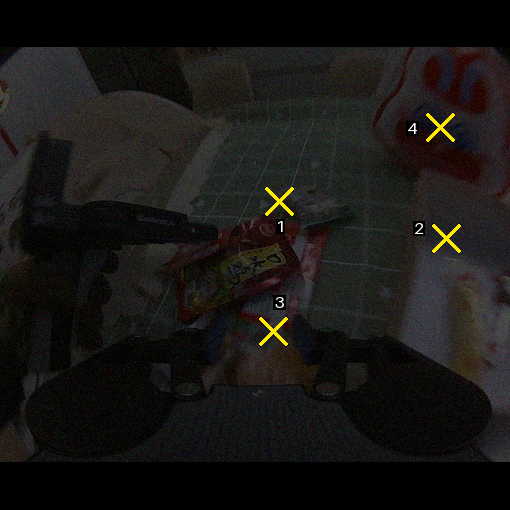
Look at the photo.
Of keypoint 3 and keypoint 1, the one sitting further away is keypoint 1.
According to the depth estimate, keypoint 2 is 19.8 cm from the camera.
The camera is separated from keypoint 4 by 18.1 cm.
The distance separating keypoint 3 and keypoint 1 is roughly 16.0 cm.
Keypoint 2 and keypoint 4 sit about 13.3 cm from each other.
